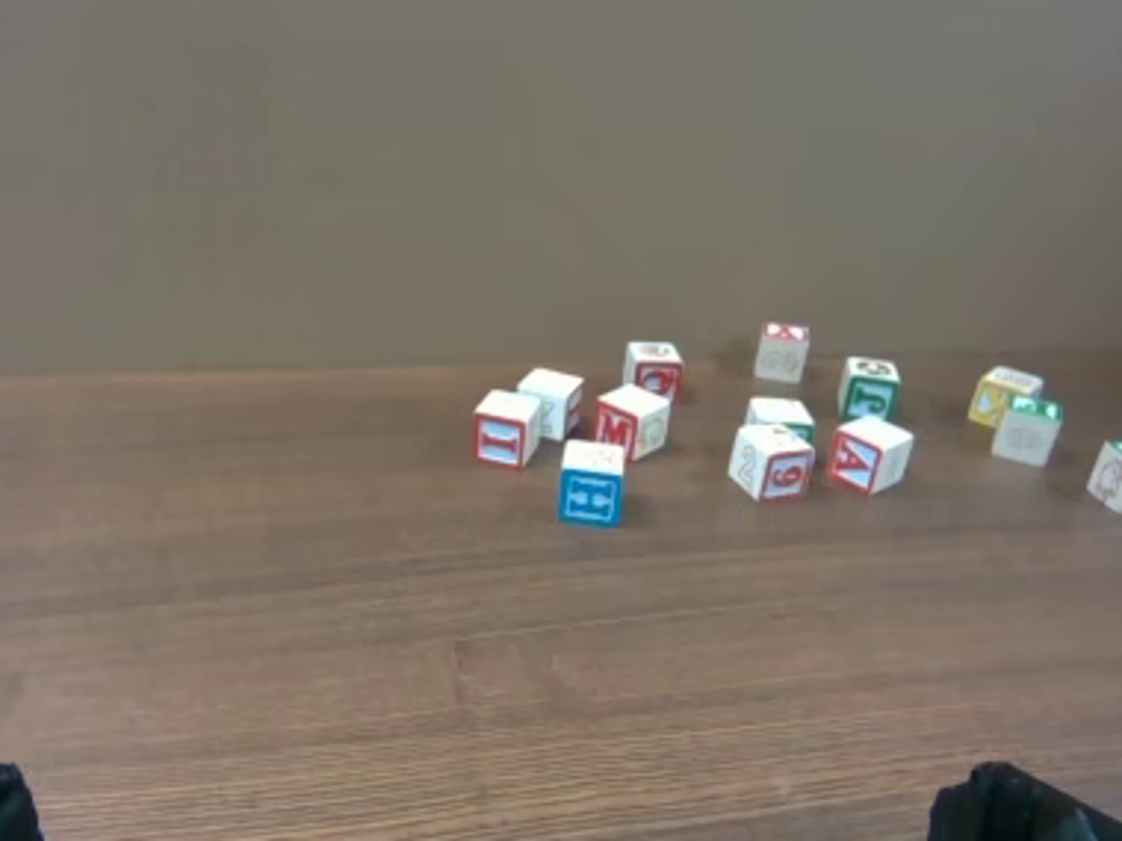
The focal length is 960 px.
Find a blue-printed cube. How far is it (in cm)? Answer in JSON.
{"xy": [592, 458], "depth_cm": 46.8}
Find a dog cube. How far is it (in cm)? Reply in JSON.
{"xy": [872, 447], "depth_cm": 50.5}
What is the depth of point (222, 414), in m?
0.55
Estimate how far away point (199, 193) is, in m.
0.55
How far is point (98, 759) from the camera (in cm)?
32.4
